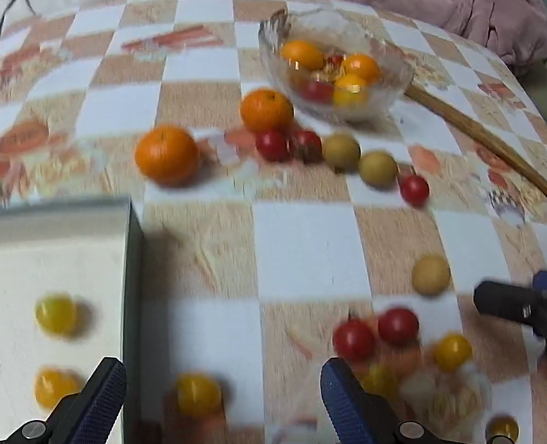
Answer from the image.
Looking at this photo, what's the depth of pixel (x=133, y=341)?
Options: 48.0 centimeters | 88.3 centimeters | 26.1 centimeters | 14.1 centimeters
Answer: 14.1 centimeters
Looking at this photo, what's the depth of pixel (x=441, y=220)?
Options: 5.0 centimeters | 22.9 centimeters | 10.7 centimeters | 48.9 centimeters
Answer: 22.9 centimeters
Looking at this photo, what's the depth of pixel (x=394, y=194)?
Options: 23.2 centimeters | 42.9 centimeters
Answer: 23.2 centimeters
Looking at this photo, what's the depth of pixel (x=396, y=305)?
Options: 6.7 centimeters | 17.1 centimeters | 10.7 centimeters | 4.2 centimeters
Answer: 17.1 centimeters
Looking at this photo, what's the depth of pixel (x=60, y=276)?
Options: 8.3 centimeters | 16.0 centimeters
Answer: 16.0 centimeters
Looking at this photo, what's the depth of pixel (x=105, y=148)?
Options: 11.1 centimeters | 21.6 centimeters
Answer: 21.6 centimeters
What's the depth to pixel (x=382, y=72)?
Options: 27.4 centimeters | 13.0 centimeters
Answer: 27.4 centimeters
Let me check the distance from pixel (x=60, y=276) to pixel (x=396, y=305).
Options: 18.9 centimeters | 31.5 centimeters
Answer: 18.9 centimeters
